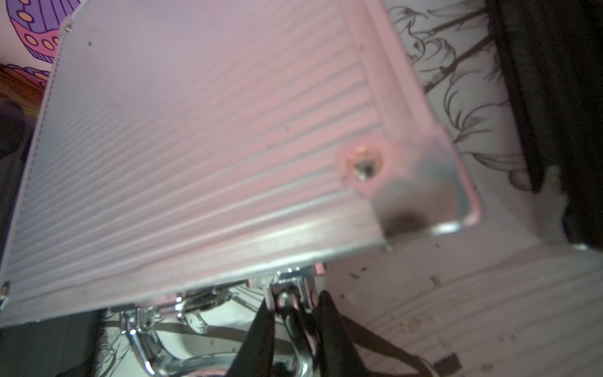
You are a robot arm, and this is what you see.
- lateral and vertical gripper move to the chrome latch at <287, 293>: 0.4cm left, 1.3cm up
